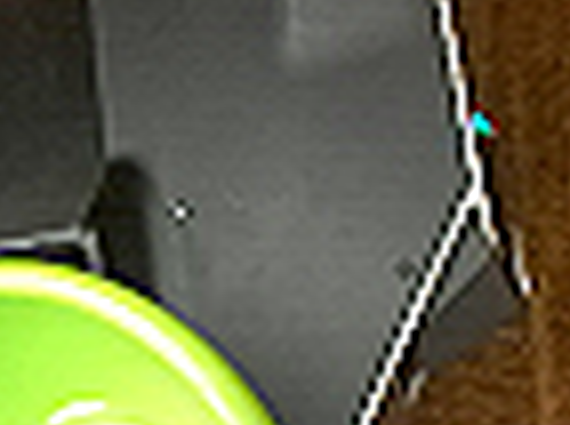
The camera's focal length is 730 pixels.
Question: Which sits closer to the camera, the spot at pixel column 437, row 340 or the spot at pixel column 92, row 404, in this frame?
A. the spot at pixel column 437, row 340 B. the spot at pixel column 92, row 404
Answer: B.

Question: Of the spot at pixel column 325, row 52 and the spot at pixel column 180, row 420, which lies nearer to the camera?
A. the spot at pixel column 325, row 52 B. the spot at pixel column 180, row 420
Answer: B.

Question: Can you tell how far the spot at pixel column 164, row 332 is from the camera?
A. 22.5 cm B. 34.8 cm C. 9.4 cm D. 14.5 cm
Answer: D.

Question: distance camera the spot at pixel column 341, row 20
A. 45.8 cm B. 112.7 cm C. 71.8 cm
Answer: A.

